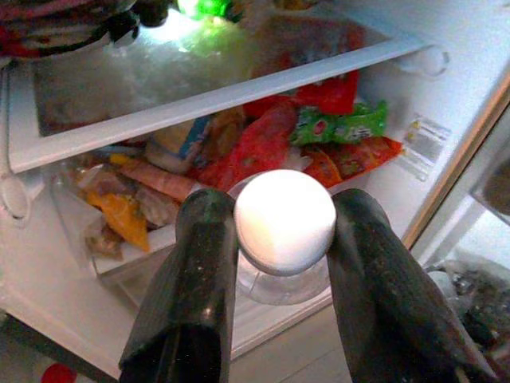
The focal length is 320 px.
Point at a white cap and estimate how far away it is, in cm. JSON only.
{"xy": [284, 213], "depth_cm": 8.7}
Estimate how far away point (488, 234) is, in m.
0.517
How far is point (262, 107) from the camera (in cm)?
51.2
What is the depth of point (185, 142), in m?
0.520
